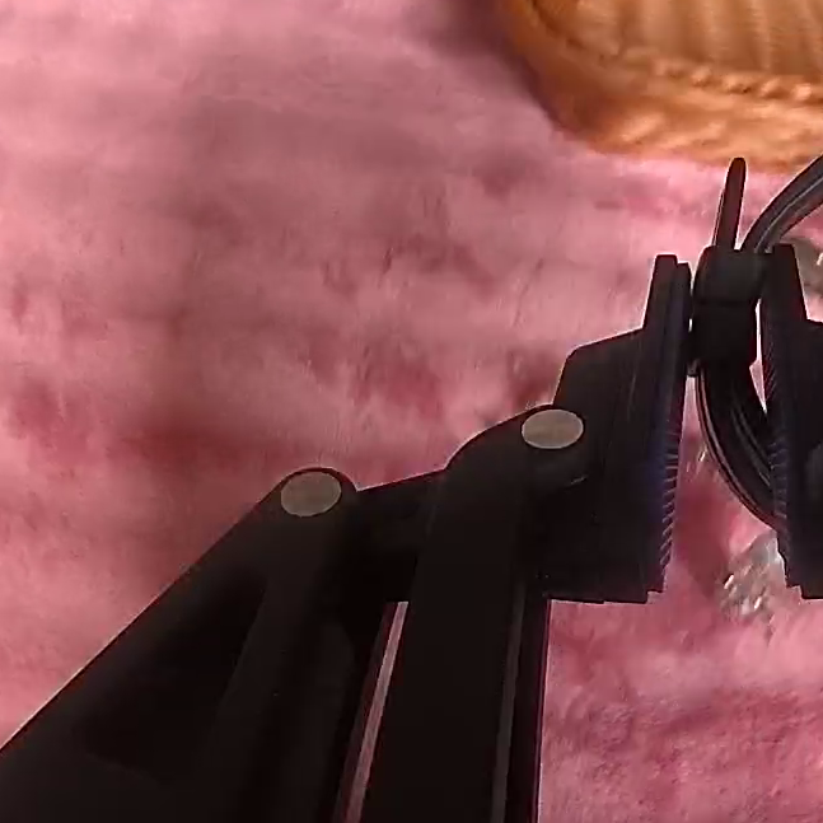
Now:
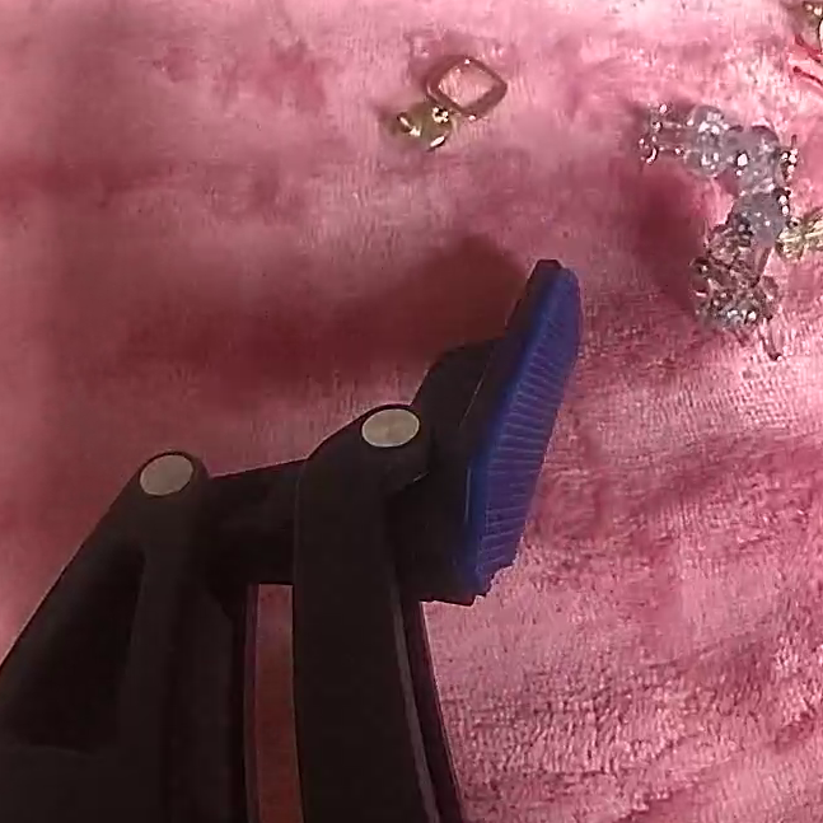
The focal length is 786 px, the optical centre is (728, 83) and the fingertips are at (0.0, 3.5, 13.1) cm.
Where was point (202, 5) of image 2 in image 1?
[337, 306]
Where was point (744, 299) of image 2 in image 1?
[752, 597]
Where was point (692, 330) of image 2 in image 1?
[711, 615]
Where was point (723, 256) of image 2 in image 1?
[741, 561]
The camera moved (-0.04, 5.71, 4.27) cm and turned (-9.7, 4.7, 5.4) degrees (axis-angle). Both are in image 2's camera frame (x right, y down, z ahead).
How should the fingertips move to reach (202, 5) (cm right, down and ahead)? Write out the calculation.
Same point in image 1: (337, 306)
Lens distortion: too large to triangulate
Depth by eye ~ 14.6 cm
Right of the camera ~ -11.7 cm
Down from the camera ~ -1.7 cm
From the fingertips = (right, down, depth) - fingertips = (-11.7, -1.7, 14.6) - (0.0, 3.5, 13.1) = (-11.7, -5.2, 1.5) cm
Between the fingers? no
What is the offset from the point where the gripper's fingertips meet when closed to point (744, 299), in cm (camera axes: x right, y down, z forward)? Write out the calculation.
Same point in image 1: (752, 597)
Lens distortion: too large to triangulate
Depth by eye ~ 14.6 cm
Right of the camera = (x - centre x) * depth / focal length = (744 - 728) * 14.6 / 786 = 0.3 cm
Down from the camera = (y - centre y) * depth / focal length = (299 - 83) * 14.6 / 786 = 4.0 cm
From the fingertips = (right, down, depth) - fingertips = (0.3, 4.0, 14.6) - (0.0, 3.5, 13.1) = (0.3, 0.5, 1.5) cm
Between the fingers? maybe
